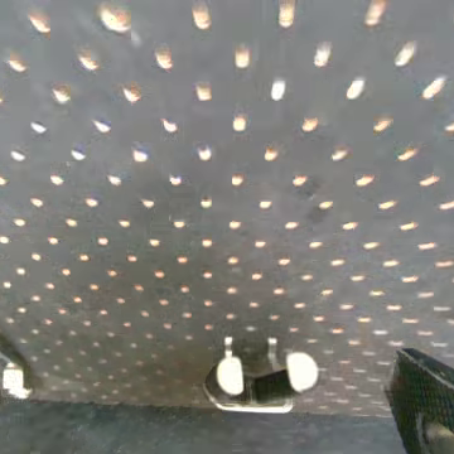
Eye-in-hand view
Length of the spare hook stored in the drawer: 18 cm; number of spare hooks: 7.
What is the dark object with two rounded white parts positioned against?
The grey perforated panel
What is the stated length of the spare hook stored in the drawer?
18 cm
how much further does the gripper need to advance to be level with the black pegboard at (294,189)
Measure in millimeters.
87 mm
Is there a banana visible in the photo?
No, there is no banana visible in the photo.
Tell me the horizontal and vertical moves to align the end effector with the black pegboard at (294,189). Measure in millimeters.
42 mm right and 15 mm up
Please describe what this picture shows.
The picture shows a grey panel covered with rows of light-coloured holes, with a dark object bearing two rounded white parts near its lower edge and dark objects partly visible at the sides.
